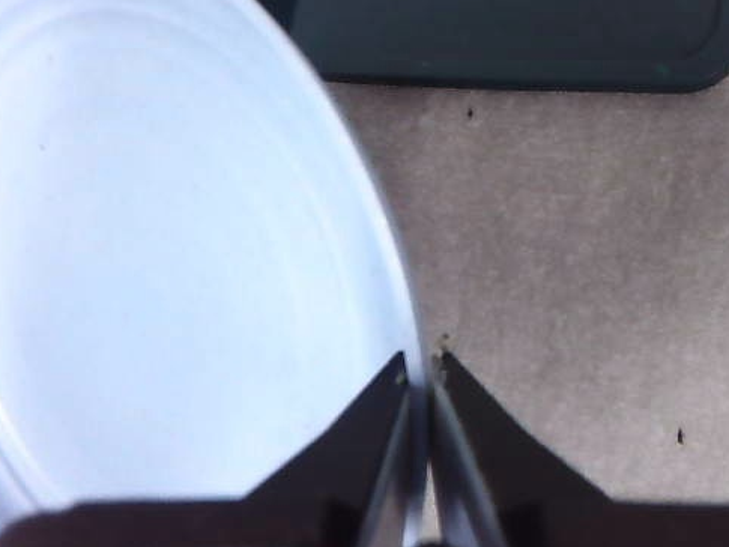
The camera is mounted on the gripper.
the spot at <356, 14> depth estimate: 34 centimeters.
the spot at <510, 398> depth from viewpoint: 29 centimeters.
the spot at <534, 111> camera range: 30 centimeters.
straight-line distance the spot at <191, 29> to the spot at <510, 398>: 20 centimeters.
